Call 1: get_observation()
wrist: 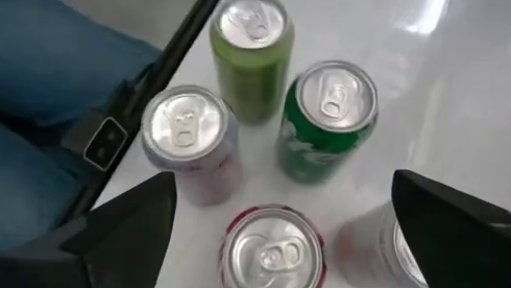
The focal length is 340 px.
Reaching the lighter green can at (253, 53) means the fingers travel 1.1 centimetres to the left, 2.5 centimetres up and 15.6 centimetres forward.
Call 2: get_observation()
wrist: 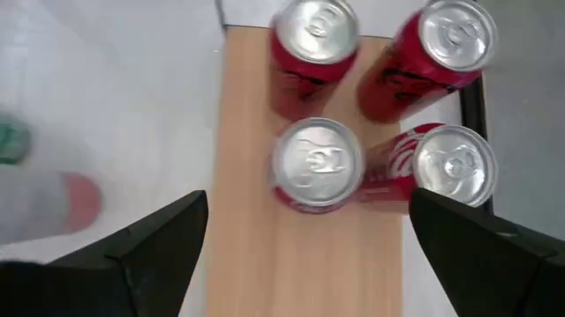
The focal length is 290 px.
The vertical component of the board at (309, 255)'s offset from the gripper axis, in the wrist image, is 13.4 centimetres down.
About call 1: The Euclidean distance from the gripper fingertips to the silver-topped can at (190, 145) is 11.6 centimetres.
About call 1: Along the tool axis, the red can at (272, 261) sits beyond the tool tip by 5.6 centimetres.
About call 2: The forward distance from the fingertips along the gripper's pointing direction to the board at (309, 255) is 13.6 centimetres.
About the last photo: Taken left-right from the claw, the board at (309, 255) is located 1.7 centimetres to the right.
